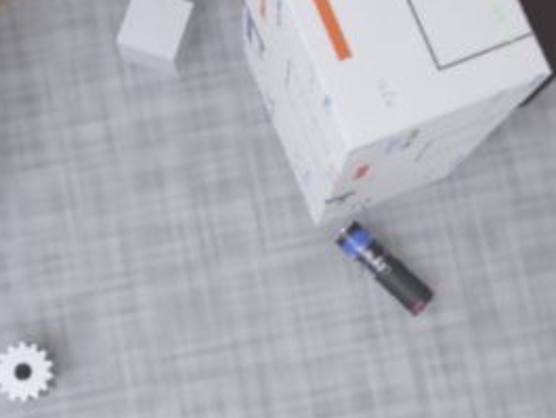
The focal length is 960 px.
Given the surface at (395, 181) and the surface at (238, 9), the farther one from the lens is the surface at (238, 9).
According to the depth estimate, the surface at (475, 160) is 0.457 metres from the camera.
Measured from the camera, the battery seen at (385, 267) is 0.434 metres away.
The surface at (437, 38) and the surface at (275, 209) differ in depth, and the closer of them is the surface at (437, 38).
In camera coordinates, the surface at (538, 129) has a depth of 0.460 metres.
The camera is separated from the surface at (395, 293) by 0.435 metres.
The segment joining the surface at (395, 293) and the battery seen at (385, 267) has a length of 0.013 metres.
